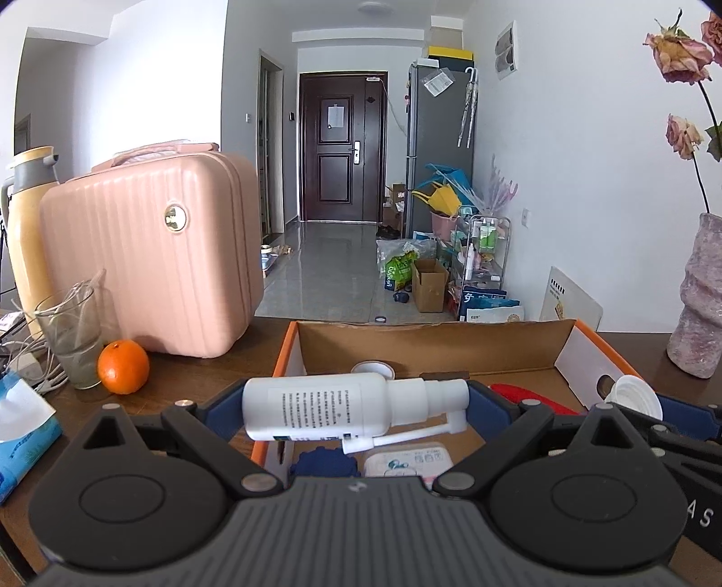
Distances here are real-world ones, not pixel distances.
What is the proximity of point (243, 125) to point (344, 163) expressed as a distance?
193.3cm

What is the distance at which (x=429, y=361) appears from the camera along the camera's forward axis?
356 mm

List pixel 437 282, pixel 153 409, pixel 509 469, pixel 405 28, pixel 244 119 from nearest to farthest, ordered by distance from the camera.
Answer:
pixel 509 469
pixel 153 409
pixel 437 282
pixel 244 119
pixel 405 28

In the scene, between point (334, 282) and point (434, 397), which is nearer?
point (434, 397)

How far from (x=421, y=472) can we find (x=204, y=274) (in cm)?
27.0

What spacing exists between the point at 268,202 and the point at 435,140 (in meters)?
1.983

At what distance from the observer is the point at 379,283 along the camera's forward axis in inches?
105.30

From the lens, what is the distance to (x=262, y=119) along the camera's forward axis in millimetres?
3123

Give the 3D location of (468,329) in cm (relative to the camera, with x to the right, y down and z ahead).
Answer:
(11.5, 3.0, 34.2)

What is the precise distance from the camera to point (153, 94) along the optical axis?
2014mm

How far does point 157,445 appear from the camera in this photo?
0.080 metres

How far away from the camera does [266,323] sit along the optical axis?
0.466 metres

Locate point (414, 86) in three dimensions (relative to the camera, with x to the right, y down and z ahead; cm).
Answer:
(46.1, -177.3, 236.2)

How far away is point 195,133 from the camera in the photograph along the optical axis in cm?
217.6

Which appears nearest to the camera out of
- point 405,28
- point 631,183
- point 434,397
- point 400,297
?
point 434,397

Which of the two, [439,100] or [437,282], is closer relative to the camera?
[437,282]

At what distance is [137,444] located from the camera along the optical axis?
0.063m

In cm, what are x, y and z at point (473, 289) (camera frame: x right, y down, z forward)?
(65.8, -6.6, 186.8)

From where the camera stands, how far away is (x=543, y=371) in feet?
1.196

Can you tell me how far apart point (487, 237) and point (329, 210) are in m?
3.237

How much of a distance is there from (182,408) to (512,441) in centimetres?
9.3

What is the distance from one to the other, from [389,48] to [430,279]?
3451 millimetres
